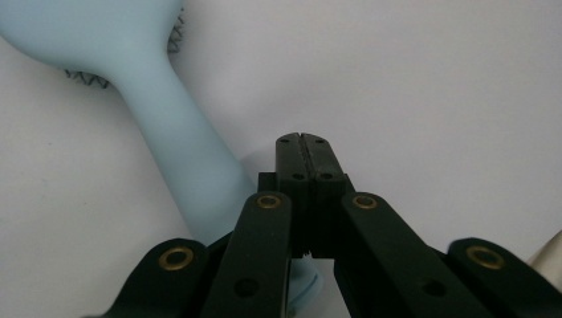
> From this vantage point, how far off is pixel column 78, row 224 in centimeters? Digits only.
11.3
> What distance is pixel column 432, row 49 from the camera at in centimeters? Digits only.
14.6
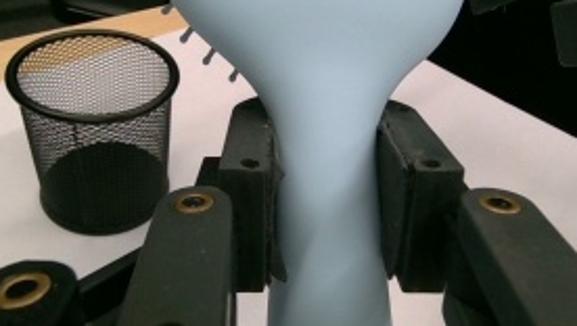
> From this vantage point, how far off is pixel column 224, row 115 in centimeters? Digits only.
39.9
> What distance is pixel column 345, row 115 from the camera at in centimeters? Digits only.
9.2
